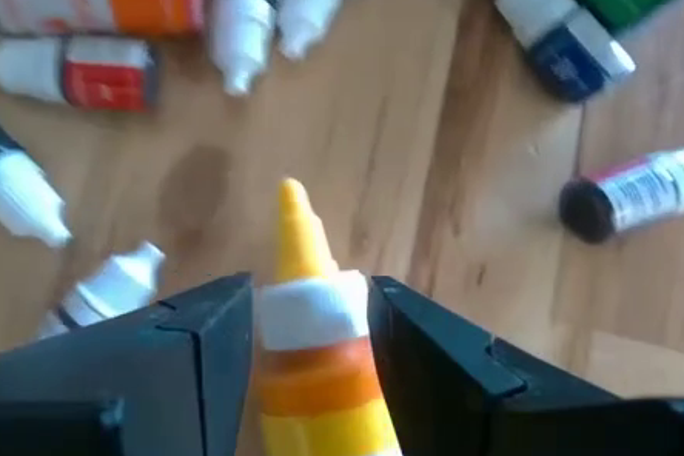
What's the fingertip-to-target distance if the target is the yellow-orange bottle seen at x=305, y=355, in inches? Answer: approx. 0.6 in
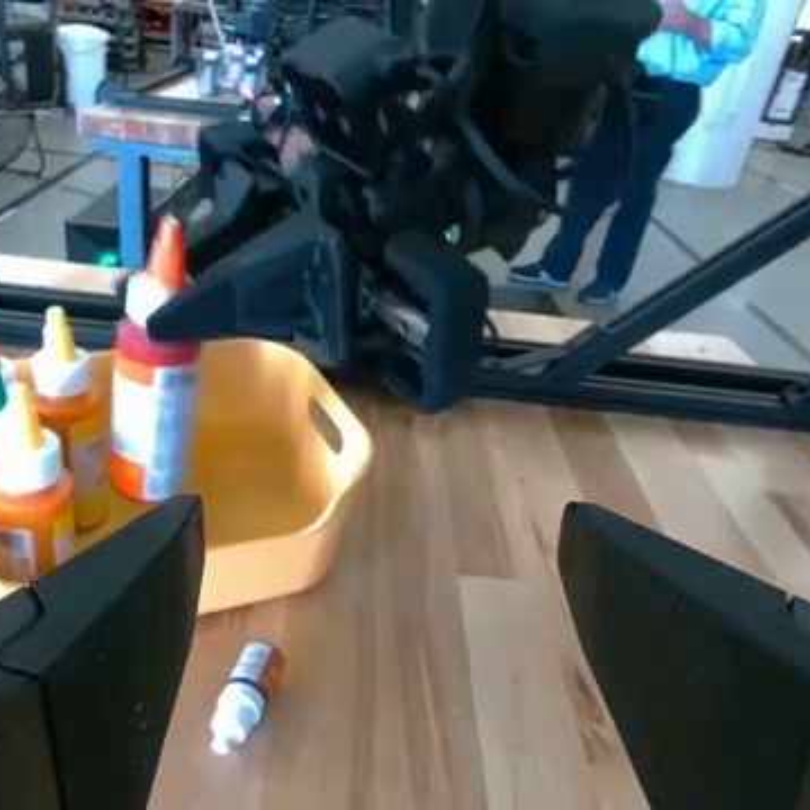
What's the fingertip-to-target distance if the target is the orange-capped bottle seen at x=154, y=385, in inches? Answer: approx. 8.3 in
